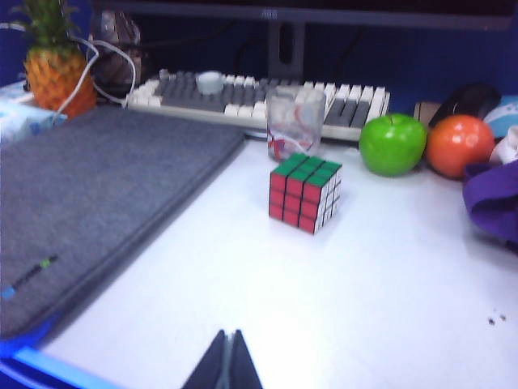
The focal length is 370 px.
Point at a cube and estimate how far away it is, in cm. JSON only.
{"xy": [304, 182], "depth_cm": 34.9}
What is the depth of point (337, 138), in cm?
53.3
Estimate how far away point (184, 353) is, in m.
0.256
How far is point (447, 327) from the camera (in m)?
0.276
